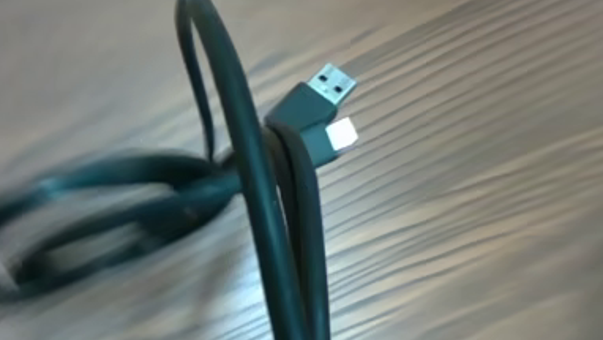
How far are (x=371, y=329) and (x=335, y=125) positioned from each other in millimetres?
124

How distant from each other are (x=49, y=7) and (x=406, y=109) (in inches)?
8.74

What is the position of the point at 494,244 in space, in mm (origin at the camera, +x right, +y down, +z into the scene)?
(123, 47, 317)

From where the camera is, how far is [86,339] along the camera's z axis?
254 mm

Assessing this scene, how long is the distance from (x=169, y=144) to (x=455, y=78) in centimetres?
19.5

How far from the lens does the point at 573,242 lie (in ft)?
1.081

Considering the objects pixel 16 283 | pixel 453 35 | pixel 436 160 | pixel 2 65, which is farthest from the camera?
pixel 453 35

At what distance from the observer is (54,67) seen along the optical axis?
29.7cm

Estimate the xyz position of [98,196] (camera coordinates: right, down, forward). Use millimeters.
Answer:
(-108, 15, 278)

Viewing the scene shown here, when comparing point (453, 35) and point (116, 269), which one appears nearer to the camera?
point (116, 269)

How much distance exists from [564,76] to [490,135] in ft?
0.283

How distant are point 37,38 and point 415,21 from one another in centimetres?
23.8

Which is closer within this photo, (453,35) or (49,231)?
(49,231)

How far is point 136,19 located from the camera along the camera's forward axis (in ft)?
1.042

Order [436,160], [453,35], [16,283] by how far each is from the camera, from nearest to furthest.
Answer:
[16,283] < [436,160] < [453,35]

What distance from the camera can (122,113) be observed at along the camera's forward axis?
0.296 meters

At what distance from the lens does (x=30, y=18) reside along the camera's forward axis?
0.304m

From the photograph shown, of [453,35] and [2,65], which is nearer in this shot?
[2,65]

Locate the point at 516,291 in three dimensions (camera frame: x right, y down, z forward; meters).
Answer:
(0.135, 0.076, 0.310)

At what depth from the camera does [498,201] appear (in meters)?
0.328

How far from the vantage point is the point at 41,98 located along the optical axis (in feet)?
0.951

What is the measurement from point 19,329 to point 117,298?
4.6 centimetres

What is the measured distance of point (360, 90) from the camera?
0.333 metres
